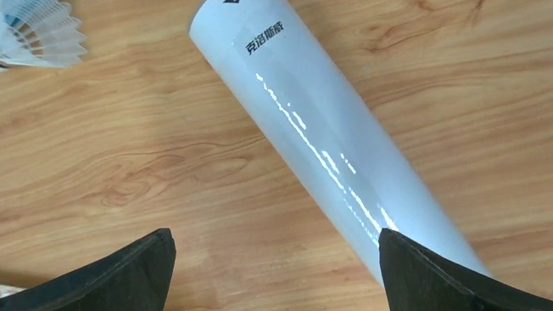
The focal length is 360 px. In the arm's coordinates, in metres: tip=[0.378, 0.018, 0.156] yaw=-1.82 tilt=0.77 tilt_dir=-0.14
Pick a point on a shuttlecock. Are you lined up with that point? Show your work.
Shuttlecock: pixel (31, 37)
Going straight down, the gripper lands at: (289, 194)
Gap right in the picture ≈ -0.191 m
Gap up in the picture ≈ 0.119 m
Picture right, in the arm's axes = (cos(yaw), sin(yaw)) = (cos(-1.82), sin(-1.82)) = (-0.247, -0.969)
Picture up, in the arm's axes = (-sin(yaw), cos(yaw)) = (0.969, -0.247)
Move = gap right * picture right + gap up * picture up = -0.191 * (-0.247, -0.969) + 0.119 * (0.969, -0.247) = (0.162, 0.156) m
New position = tip + move = (0.378, 0.018) + (0.162, 0.156) = (0.540, 0.174) m
Length of the move = sqrt(0.162^2 + 0.156^2) = 0.225 m
Lined up (within 0.02 m)? 0.225 >= 0.02, so no
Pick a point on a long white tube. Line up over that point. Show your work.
Long white tube: pixel (256, 42)
Going straight down, the gripper lands at: (289, 194)
Gap right in the picture ≈ -0.014 m
Gap up in the picture ≈ 0.099 m
Picture right, in the arm's axes = (cos(yaw), sin(yaw)) = (cos(-1.82), sin(-1.82)) = (-0.247, -0.969)
Picture up, in the arm's axes = (-sin(yaw), cos(yaw)) = (0.969, -0.247)
Move = gap right * picture right + gap up * picture up = -0.014 * (-0.247, -0.969) + 0.099 * (0.969, -0.247) = (0.099, -0.011) m
New position = tip + move = (0.378, 0.018) + (0.099, -0.011) = (0.477, 0.007) m
Length of the move = sqrt(0.099^2 + (-0.011)^2) = 0.100 m
Lined up to begin with (within 0.02 m)? 0.100 >= 0.02, so no
